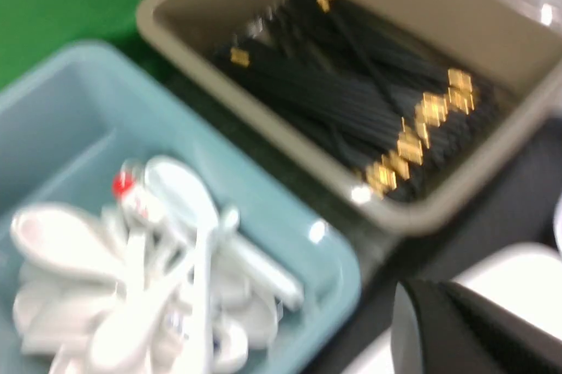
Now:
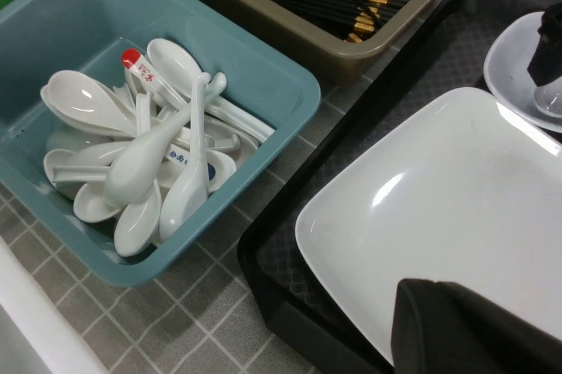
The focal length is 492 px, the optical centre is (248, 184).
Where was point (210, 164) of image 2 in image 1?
[216, 339]
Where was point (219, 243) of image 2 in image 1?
out of view
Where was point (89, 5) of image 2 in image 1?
[77, 101]
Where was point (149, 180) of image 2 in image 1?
[140, 357]
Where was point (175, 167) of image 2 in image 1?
[173, 341]
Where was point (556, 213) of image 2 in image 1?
out of view
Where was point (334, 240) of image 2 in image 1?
out of view
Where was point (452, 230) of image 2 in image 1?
out of view
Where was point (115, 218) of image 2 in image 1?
out of view
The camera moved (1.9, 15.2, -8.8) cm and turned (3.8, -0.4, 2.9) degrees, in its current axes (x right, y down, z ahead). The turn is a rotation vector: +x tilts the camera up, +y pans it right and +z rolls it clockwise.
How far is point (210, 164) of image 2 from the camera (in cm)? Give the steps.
Match in image 1: (216, 339)
Lens distortion: small
With the camera's turn undone = (216, 339) rotated by (-3.8, 0.4, -2.9) degrees = (228, 377)
Parallax in y = 377 - 164 = 213 px
Pixels from centre = 377 - 184 = 193 px
Depth = (focal length · move down - pixels from centre · move ahead) / parallax = (492 · 15.2 - 193 · (-8.8)) / 213 = (7478.4 - (-1698.4)) / 213 = 9176.8 / 213 = 43.1 cm
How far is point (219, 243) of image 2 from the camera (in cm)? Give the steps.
Match in image 1: out of view, so can't triangulate
Estimated depth ≈ 44.4 cm
